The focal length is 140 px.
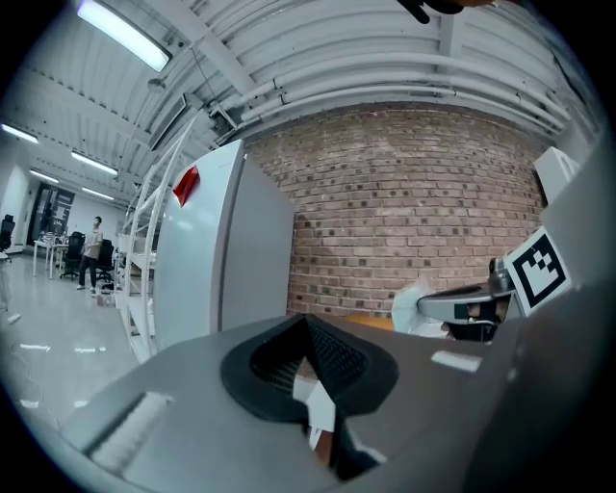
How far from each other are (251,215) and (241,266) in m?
0.196

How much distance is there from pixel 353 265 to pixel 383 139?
37.36 inches

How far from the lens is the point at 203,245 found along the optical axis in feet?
1.261

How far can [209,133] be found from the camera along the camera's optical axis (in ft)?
4.368

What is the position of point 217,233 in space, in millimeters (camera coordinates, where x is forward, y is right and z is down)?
(375, -249, -31)

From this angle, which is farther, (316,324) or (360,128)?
(360,128)

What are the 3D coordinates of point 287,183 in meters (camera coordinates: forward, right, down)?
(1.077, -0.137, -0.477)

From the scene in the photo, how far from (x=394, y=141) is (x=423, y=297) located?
115.7cm

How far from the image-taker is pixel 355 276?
31.10 inches

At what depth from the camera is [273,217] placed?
0.686m

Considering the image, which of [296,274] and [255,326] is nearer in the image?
[255,326]

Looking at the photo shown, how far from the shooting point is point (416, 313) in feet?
0.572

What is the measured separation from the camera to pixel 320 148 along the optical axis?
1.031 metres

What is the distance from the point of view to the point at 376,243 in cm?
77.8

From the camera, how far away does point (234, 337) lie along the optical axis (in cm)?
6.8

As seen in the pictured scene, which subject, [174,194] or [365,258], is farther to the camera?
[365,258]

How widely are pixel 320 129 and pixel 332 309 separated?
4.646ft

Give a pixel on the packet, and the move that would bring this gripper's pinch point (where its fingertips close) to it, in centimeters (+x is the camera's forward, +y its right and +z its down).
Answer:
[413, 303], offset (6.7, 15.3, 3.5)
